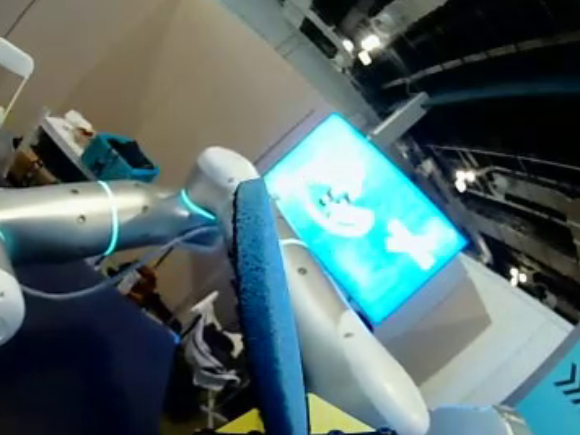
Work out how far the surface at (496, 307) is from the surface at (214, 5). Tell me briefly. Straight line: 11.3 feet.
What's the distance from my viewpoint to the surface at (277, 147)? Tell me briefly. I'd estimate 7.3 feet.
Does the surface at (214, 13) or the surface at (41, 145) sit farther from the camera? Tell me briefly. The more distant is the surface at (214, 13).
Give an estimate of the distance between the surface at (41, 145) and the surface at (277, 147). Tell me briefly. About 4.8 feet, straight-line.
What's farther from the viewpoint: the surface at (178, 308) or the surface at (325, 189)? Tell me briefly. The surface at (178, 308).
